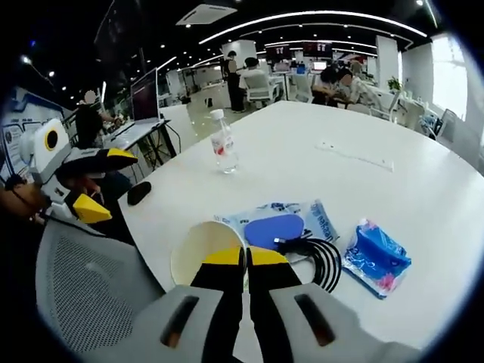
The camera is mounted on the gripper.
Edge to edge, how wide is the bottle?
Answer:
approx. 5.5 centimetres
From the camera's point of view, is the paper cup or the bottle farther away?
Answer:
the bottle
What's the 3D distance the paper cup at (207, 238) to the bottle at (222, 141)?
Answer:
approx. 29.1 centimetres
